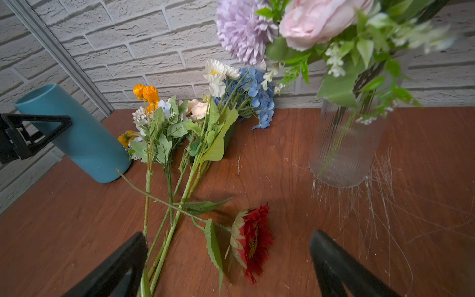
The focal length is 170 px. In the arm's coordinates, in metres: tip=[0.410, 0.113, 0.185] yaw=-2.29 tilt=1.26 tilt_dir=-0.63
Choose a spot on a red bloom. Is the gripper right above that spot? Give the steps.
Red bloom: pixel (253, 241)
Spot straight below the gripper: (266, 286)
Offset right in the picture ~ -0.007 m
Offset up in the picture ~ 0.039 m
Picture right, in the arm's axes = (cos(yaw), sin(yaw)) = (cos(-2.29), sin(-2.29)) = (-0.659, -0.752)
Picture up, in the arm's axes = (-sin(yaw), cos(yaw)) = (0.752, -0.659)
Move = offset right * picture right + offset up * picture up = -0.007 * (-0.659, -0.752) + 0.039 * (0.752, -0.659) = (0.034, -0.020) m
New position = tip + move = (0.410, 0.113) + (0.034, -0.020) = (0.444, 0.093) m
Distance to move = sqrt(0.034**2 + (-0.020)**2) = 0.039 m
Lined up (within 0.02 m)? 0.039 >= 0.02, so no
